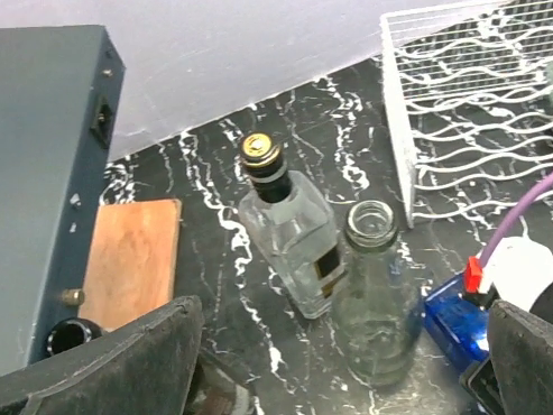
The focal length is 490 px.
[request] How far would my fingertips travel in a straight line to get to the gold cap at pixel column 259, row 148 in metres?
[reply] Approximately 0.199 m
